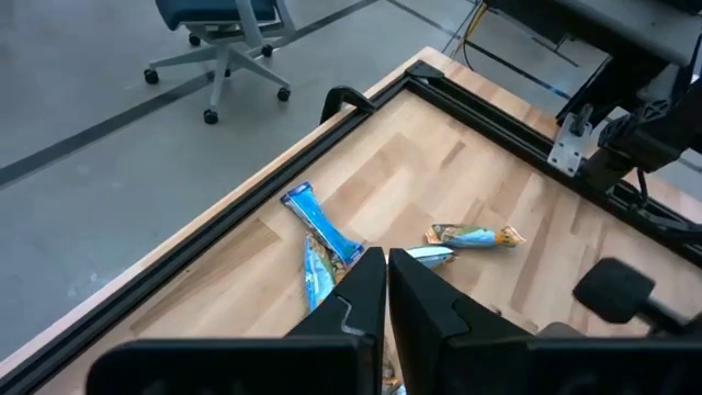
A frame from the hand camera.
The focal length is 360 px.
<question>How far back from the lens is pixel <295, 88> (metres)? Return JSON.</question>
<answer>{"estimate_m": 1.90}</answer>
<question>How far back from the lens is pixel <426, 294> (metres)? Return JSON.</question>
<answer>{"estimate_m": 0.07}</answer>
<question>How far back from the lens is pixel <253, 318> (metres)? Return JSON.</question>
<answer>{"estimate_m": 0.37}</answer>
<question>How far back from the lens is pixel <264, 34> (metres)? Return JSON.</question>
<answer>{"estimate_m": 1.49}</answer>
